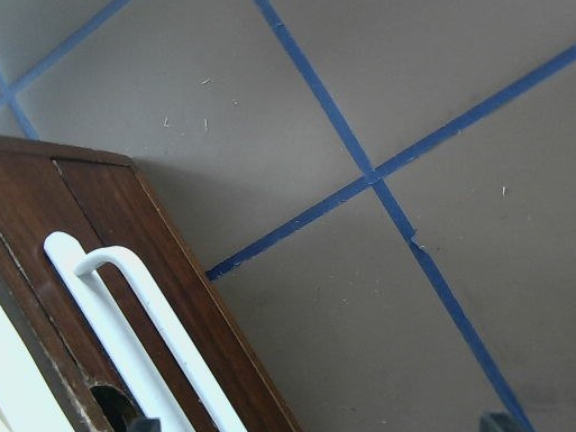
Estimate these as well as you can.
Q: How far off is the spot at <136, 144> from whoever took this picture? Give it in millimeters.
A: Around 445 mm.
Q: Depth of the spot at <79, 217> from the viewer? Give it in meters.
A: That's 0.319 m.
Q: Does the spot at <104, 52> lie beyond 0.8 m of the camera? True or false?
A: False.
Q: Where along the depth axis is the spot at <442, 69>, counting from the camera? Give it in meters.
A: 0.387 m or so.
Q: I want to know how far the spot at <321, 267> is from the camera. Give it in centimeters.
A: Close to 41.2 cm.
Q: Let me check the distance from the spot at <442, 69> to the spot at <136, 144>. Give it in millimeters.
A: Just about 253 mm.
